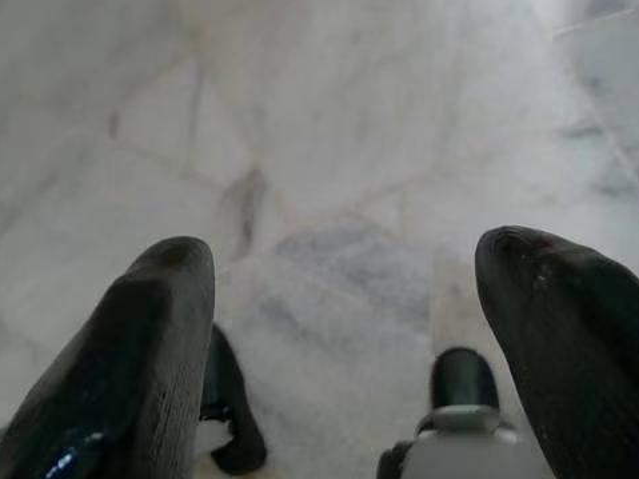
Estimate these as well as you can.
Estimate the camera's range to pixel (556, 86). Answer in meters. Somewhere near 0.626 m.
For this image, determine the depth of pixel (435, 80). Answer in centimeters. 65.7 cm or so.
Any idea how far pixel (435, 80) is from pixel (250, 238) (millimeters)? Somewhere around 302 mm.
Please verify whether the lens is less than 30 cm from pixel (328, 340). No
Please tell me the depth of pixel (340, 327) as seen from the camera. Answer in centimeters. It's roughly 65.8 cm from the lens.
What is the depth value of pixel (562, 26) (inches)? 24.9 in from the camera.
